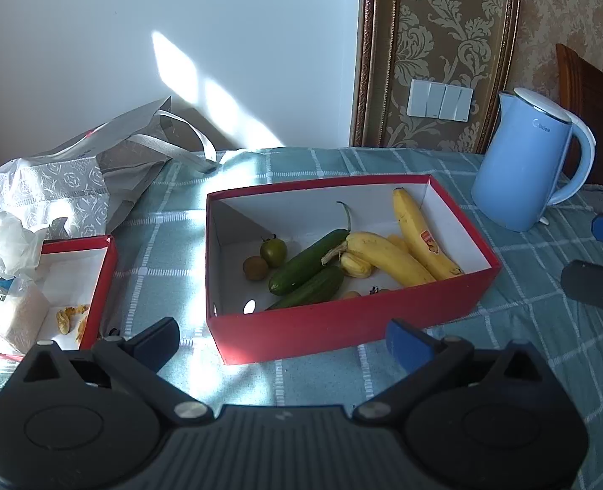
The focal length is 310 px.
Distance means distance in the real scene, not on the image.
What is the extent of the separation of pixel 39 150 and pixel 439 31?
1.088m

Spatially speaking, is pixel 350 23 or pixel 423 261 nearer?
pixel 423 261

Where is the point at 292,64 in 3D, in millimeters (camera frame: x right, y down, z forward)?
(-14, -409, 626)

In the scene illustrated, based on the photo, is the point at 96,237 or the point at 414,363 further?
the point at 96,237

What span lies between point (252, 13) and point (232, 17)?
44 millimetres

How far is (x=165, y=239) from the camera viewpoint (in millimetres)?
431

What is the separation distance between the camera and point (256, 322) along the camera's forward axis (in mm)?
257

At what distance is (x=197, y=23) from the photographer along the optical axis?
526mm

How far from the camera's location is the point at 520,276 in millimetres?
403

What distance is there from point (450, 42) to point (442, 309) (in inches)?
23.10

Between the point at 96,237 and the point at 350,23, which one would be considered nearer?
the point at 96,237

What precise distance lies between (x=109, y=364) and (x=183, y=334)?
276 millimetres

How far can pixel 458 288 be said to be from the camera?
0.291 metres

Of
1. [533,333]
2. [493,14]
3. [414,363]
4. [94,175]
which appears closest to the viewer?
[414,363]

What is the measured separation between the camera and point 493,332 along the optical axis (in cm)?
33.9

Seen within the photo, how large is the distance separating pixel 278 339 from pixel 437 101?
643 mm

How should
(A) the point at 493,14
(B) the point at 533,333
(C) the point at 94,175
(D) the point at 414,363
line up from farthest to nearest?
(A) the point at 493,14, (C) the point at 94,175, (B) the point at 533,333, (D) the point at 414,363

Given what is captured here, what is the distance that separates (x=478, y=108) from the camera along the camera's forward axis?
25.60 inches

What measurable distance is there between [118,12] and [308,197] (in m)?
0.617

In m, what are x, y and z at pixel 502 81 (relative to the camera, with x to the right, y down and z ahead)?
(0.511, -0.404, 0.587)

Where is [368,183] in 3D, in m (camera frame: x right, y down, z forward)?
(0.089, -0.082, 0.404)

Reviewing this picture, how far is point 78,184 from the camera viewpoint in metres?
0.376

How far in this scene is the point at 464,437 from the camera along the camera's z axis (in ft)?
0.156
